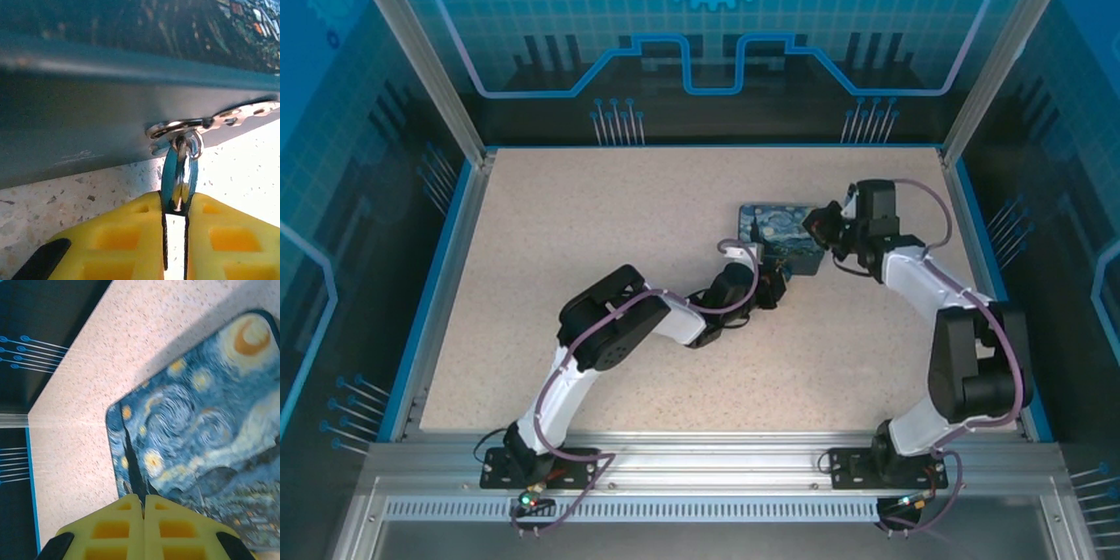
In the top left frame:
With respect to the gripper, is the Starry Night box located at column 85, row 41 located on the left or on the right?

Left

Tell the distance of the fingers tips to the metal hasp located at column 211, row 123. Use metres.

~0.035 m

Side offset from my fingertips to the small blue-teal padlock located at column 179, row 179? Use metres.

Right 0.001 m

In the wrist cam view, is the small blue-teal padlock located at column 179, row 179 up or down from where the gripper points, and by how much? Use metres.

Up 0.017 m

